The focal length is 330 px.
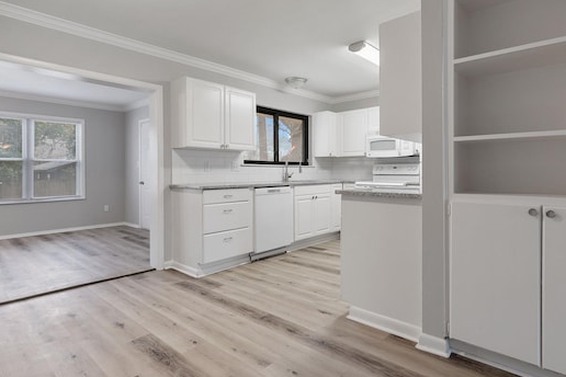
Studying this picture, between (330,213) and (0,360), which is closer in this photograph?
(0,360)

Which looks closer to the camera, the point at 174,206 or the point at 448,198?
the point at 448,198

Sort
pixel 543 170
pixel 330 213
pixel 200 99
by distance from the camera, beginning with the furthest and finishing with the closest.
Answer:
1. pixel 330 213
2. pixel 200 99
3. pixel 543 170

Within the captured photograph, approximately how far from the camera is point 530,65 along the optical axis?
175 cm

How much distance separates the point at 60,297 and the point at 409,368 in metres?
2.83

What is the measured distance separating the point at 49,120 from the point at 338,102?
16.8 feet

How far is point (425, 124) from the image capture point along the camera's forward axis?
184 cm

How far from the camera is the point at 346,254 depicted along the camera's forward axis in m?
2.31

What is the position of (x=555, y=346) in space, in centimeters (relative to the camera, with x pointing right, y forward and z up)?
(127, 148, -74)

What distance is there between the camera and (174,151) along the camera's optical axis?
149 inches

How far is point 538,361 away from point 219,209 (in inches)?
109

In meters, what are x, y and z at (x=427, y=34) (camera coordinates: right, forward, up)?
(0.82, 1.80, 0.87)

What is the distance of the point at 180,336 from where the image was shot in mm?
2170

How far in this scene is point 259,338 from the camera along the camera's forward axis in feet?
6.94

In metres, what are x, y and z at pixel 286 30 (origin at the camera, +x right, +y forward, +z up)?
(0.04, 3.14, 1.53)

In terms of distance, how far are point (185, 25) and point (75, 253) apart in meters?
3.31

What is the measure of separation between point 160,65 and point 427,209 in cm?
319

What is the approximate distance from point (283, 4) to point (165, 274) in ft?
9.29

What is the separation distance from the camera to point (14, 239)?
18.2 feet

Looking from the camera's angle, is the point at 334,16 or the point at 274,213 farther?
the point at 274,213

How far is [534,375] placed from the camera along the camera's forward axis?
1588 millimetres

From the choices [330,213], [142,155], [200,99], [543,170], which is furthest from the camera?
[142,155]

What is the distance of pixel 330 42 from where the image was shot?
3387 mm
